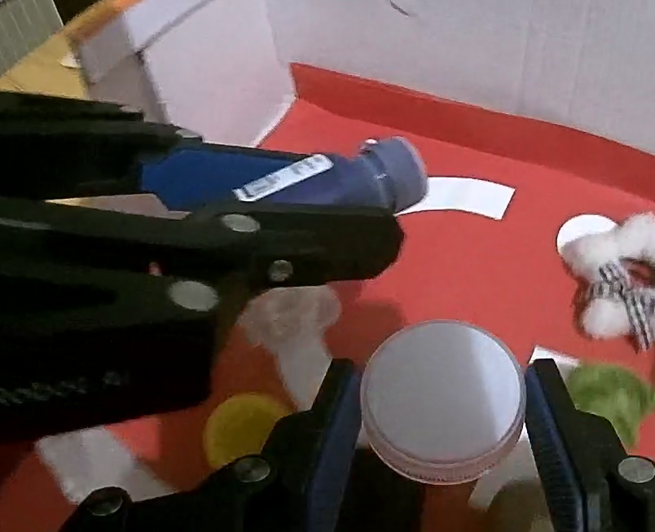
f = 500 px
Prompt: Is the spot at (595, 309) at a shallower depth than the spot at (242, 112)? True or false?
Response: true

Prompt: Tell me which of the spot at (512, 402) and the spot at (262, 342) is more distant from the lens.
Response: the spot at (262, 342)

Prompt: The spot at (136, 463) nearer to the lens than the spot at (293, 134)? True or false?
Response: true

Prompt: Camera-to-spot at (225, 134) range?
Response: 247 mm

